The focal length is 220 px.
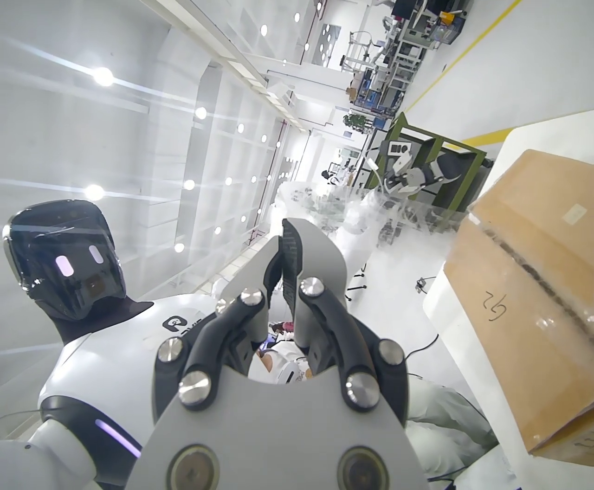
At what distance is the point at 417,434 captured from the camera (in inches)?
27.31

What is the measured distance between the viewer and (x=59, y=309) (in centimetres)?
34.9

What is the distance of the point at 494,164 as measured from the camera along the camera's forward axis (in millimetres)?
575

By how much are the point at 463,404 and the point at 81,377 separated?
1122 millimetres

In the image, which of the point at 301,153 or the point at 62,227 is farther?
the point at 301,153

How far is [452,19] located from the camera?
2.725 m

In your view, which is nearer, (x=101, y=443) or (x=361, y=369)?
(x=361, y=369)

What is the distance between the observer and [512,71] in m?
1.484

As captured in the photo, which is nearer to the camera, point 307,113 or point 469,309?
point 469,309

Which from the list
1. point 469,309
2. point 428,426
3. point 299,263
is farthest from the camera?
point 428,426

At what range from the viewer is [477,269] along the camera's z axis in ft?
1.043

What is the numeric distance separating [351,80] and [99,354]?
645.7 cm

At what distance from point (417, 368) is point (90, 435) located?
1.828m

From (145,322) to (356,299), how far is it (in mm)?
3476

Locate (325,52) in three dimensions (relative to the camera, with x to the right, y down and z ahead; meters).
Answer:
(1.010, -5.125, 5.850)

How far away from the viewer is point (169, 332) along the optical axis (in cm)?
32.8

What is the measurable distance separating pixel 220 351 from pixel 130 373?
313 millimetres

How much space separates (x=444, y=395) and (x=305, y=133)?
23.349 feet

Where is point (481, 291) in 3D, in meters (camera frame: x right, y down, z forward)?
(0.277, 0.079, 0.297)

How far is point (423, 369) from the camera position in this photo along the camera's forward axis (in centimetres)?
140.8

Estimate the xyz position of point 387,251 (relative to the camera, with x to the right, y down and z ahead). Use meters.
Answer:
(1.328, 0.212, 2.948)

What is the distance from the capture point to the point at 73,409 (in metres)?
0.238

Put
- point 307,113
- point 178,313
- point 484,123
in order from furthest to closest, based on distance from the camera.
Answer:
point 307,113, point 484,123, point 178,313
